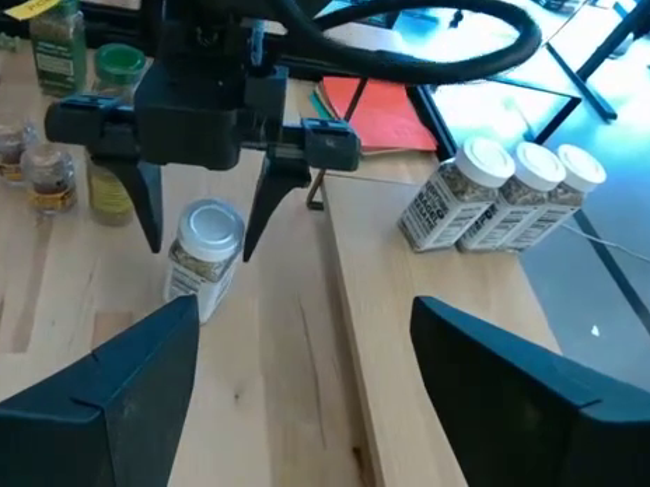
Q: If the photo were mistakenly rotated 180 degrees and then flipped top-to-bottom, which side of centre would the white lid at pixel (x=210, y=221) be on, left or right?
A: right
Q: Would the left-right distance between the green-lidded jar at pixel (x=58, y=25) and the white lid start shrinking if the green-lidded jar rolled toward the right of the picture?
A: yes
